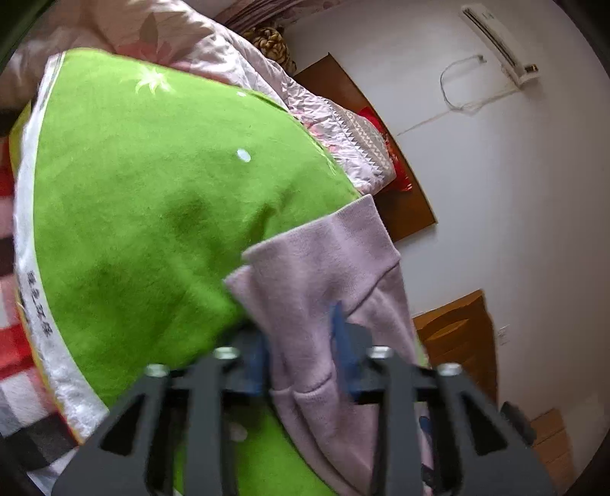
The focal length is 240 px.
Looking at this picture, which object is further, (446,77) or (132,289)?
(446,77)

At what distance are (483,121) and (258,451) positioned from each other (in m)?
1.93

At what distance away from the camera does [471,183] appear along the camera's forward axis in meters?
1.27

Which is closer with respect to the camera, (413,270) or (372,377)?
(372,377)

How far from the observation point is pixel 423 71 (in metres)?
1.17

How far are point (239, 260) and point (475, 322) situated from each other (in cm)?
185.0

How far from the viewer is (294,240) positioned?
127 mm

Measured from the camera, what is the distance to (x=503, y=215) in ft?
3.99

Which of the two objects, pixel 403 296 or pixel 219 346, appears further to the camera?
pixel 403 296

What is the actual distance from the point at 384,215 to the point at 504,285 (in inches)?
43.84

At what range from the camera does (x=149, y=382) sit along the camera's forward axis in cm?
5.8

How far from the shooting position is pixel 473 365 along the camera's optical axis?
53.13 inches

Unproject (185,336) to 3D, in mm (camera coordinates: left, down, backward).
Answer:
(45, 32, -78)

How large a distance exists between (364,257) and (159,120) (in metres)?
0.17

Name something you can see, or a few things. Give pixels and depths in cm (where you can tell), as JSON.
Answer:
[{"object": "pink-and-white quilt", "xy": [236, 61], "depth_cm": 33.2}, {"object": "wooden headboard", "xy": [403, 206], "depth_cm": 145.0}, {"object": "green blanket", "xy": [152, 213], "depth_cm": 8.0}, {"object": "pants", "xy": [324, 275], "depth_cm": 14.0}, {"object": "wall air conditioner", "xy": [500, 41]}]

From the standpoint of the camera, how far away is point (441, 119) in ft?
4.05

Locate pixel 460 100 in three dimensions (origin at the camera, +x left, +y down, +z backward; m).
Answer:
(-1.101, -1.066, -1.134)

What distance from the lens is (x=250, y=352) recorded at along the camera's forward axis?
0.277 ft
